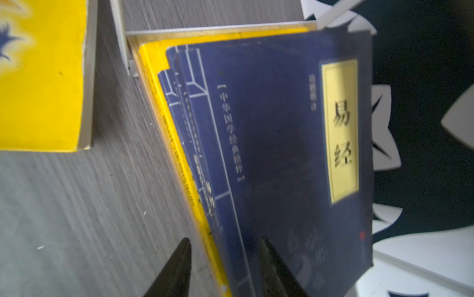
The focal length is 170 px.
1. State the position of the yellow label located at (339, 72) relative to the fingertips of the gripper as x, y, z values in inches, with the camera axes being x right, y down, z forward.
[3.0, -3.9, 0.7]
